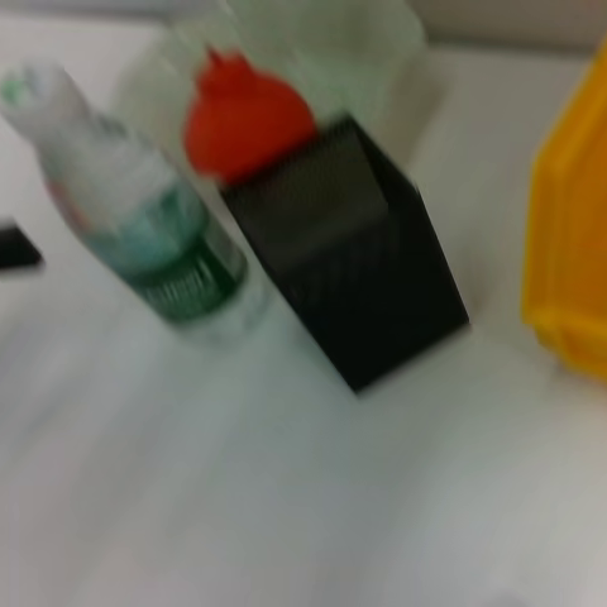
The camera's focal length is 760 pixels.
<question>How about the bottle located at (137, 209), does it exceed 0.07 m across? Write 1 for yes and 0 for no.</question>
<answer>0</answer>
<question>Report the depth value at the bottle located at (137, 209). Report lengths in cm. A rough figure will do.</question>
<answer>Roughly 36 cm from the viewpoint.</answer>
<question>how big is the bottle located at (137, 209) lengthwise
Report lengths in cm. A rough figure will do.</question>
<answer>I'd say 15 cm.</answer>
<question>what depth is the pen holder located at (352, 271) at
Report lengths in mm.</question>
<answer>The pen holder located at (352, 271) sits about 326 mm away.</answer>
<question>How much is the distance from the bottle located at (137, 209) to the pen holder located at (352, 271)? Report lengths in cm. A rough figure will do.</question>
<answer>That's roughly 11 cm.</answer>
